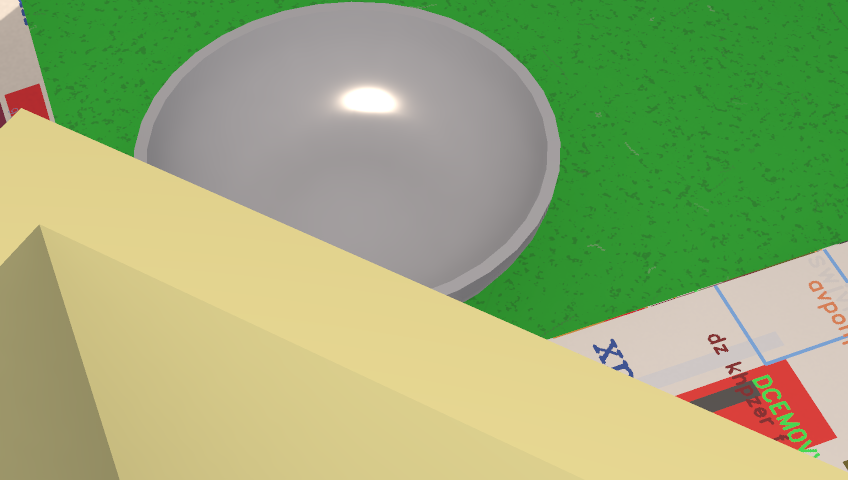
I want to know how far point (47, 143) is from the camera. (in centimeters) Number only.
Answer:
17.5
Can you tell me whether point (529, 346) or the bowl at (368, 137) is closer to the camera?
Answer:
point (529, 346)
the depth at point (70, 375)? (in centimeters) Number only.
Answer:
18.6
Calculate the distance from point (491, 409) to the bowl at (368, 137). (in centimeters) Number only.
Answer:
25.5
Please estimate how far point (825, 311) lies from point (70, 375). (in centimeters) Number only.
Answer:
21.5
Give me the range from the camera to point (175, 99). (in centimeters) Number only.
Answer:
38.1
